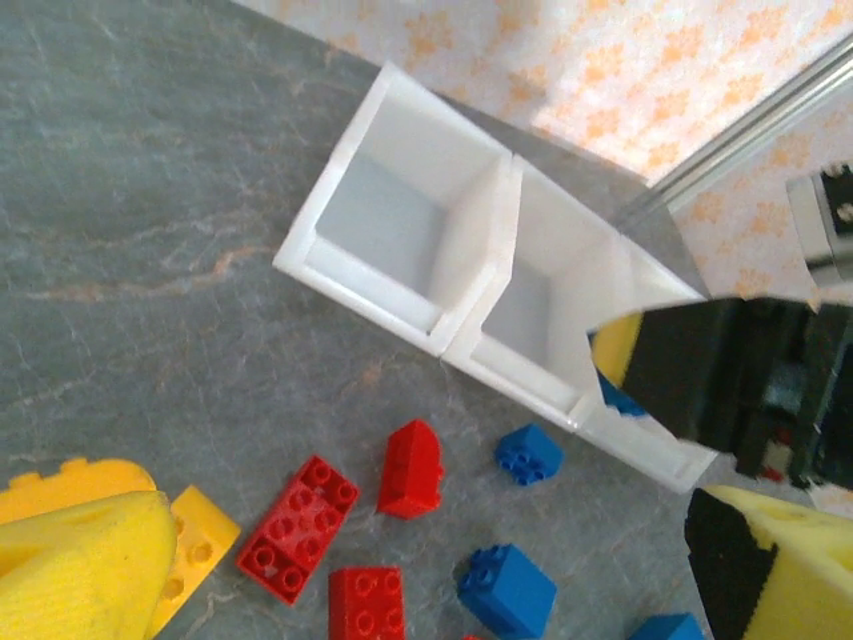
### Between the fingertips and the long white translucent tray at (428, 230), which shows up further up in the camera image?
The long white translucent tray at (428, 230) is further up in the camera image.

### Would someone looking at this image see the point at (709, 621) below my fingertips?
Yes.

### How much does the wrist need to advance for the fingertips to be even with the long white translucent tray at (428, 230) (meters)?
Estimated 0.358 m.

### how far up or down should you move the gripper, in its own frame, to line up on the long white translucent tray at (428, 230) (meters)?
It's 0.050 m down in the gripper's frame.

